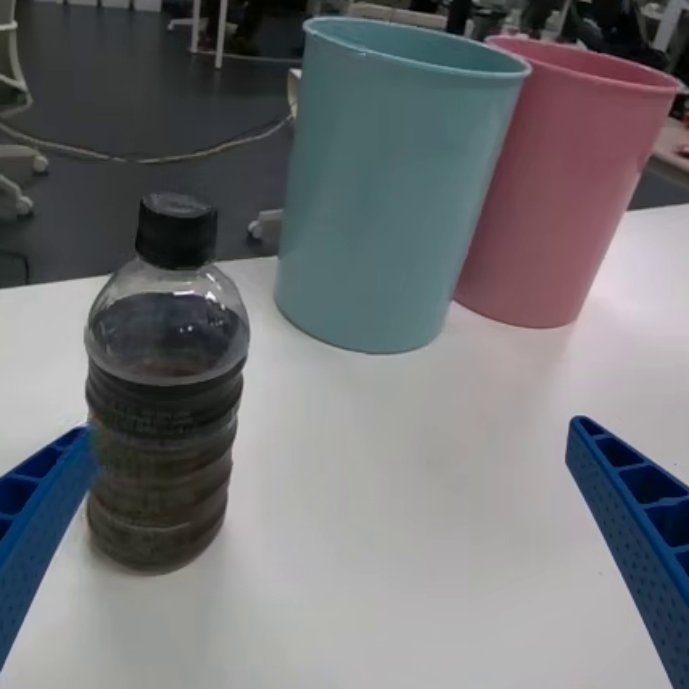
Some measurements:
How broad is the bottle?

roughly 6.5 centimetres

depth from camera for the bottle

roughly 24.6 centimetres

